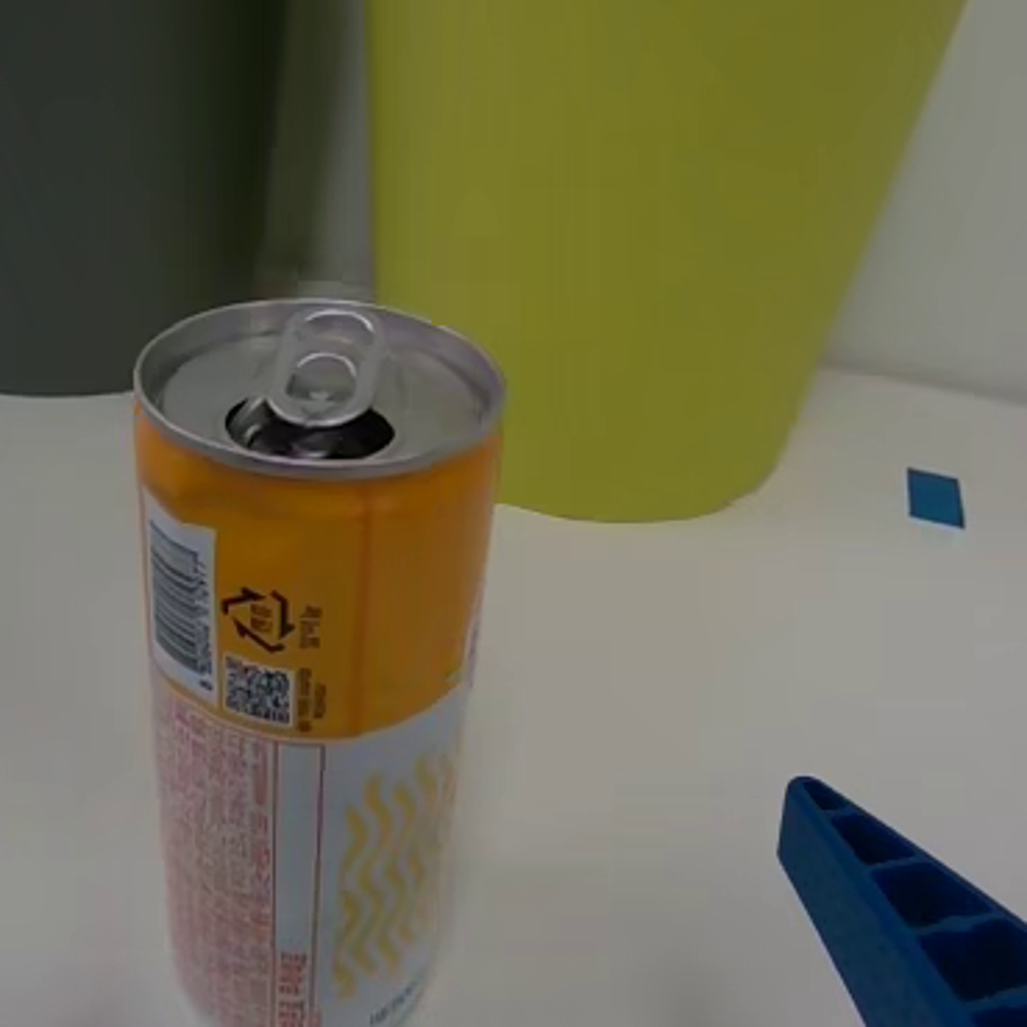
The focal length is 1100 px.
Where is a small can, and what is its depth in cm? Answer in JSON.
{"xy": [313, 672], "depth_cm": 14.5}
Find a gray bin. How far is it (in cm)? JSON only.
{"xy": [40, 34], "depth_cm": 34.3}
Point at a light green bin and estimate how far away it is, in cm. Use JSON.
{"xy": [663, 90], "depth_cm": 28.6}
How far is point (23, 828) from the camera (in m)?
0.246
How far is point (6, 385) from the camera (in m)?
0.420
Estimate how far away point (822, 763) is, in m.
0.280
